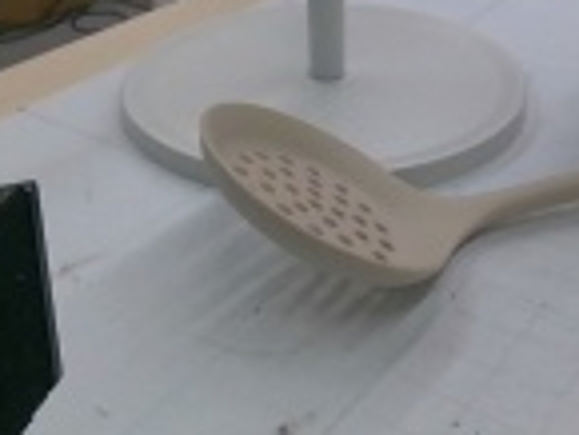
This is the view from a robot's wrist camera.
- What's the depth of point (x=549, y=289) in this frame? Tell me briefly.
- The camera is 31.8 cm from point (x=549, y=289).
- camera to point (x=349, y=153) distance pls
Tell me briefly.
- That's 35.4 cm.
- Could you check which is nearer to the camera, point (x=513, y=273) or point (x=501, y=41)? Tell me briefly.
- Point (x=513, y=273).
- Depth reading at point (x=525, y=265)? Tell me briefly.
- 33.1 cm.
- how far away is point (x=297, y=145) from the camera in this shot
Tell me briefly.
- Point (x=297, y=145) sits about 34.3 cm away.
